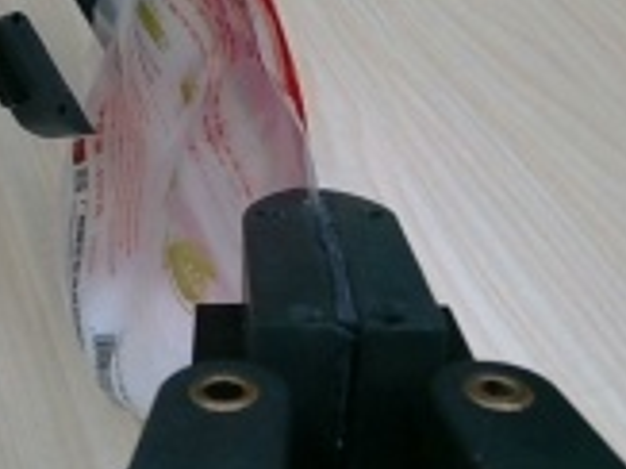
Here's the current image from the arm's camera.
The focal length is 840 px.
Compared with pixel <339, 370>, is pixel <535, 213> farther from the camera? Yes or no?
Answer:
yes
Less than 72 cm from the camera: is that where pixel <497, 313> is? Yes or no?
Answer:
yes
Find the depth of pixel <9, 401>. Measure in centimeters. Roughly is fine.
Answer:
about 28 cm
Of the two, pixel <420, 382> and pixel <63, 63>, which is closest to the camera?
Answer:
pixel <420, 382>
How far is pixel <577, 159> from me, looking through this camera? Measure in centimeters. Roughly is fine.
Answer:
about 38 cm
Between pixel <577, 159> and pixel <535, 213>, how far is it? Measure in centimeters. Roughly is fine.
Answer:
about 4 cm
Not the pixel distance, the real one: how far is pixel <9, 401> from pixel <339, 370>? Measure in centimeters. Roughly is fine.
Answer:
about 23 cm
